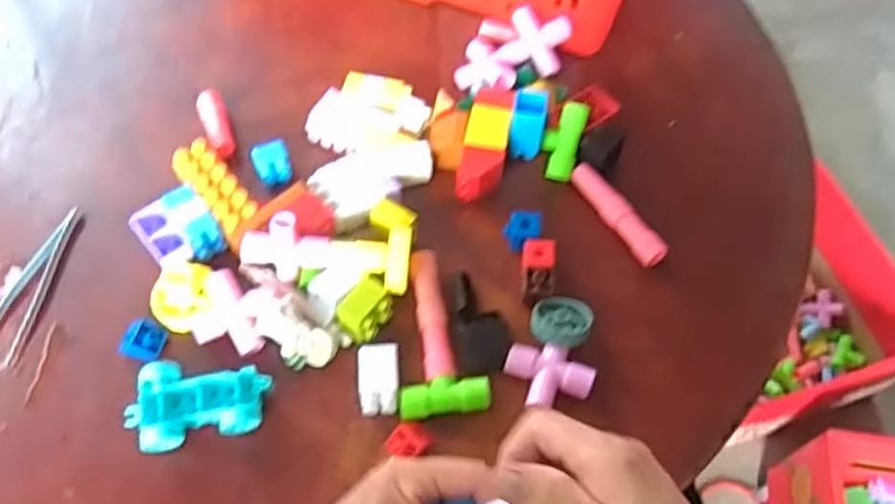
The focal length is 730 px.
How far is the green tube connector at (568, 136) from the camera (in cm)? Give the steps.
Edges: (573, 100), (551, 180)
Actual size ≈ 6.4 cm
Apparent size = √((573 − 551)² + (180 − 100)²) = 83 px
Distance from the camera = focal length × actual size / apparent size = 730 × 6.4 / 83 = 56.3 cm
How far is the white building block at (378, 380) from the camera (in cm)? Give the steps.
Edges: (379, 343), (381, 415)
Actual size ≈ 4.6 cm
Apparent size = √((381 − 379)² + (415 − 343)²) = 72 px
Distance from the camera = focal length × actual size / apparent size = 730 × 4.6 / 72 = 46.6 cm
